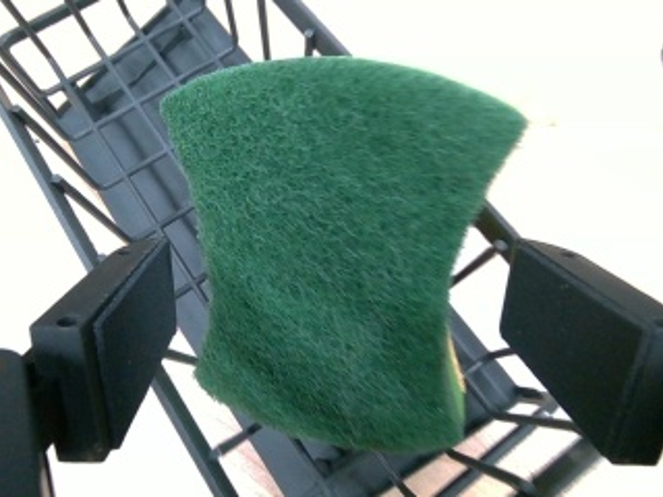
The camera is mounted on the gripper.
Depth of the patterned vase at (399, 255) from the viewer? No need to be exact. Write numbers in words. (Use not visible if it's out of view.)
not visible

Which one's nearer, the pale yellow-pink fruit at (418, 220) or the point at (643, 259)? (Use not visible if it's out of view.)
not visible

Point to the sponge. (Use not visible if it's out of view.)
(334, 249)

